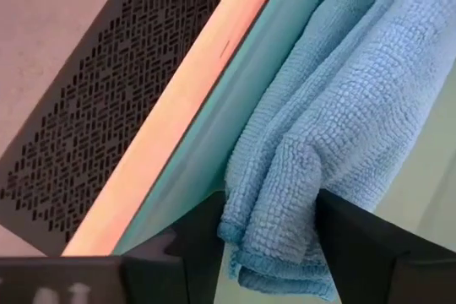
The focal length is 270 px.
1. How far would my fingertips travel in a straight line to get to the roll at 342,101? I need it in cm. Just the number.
5
